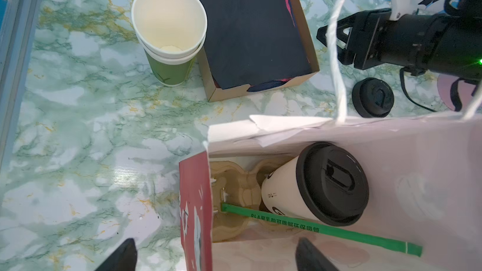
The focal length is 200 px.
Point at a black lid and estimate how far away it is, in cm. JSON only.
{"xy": [331, 176], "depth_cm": 21.2}
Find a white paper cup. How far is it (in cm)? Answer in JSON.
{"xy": [168, 16], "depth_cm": 27.0}
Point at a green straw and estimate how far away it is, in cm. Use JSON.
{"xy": [400, 246], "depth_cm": 18.7}
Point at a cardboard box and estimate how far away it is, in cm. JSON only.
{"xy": [215, 93], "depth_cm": 32.8}
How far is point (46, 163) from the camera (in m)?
0.292
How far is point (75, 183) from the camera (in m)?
0.296
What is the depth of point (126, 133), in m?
0.325
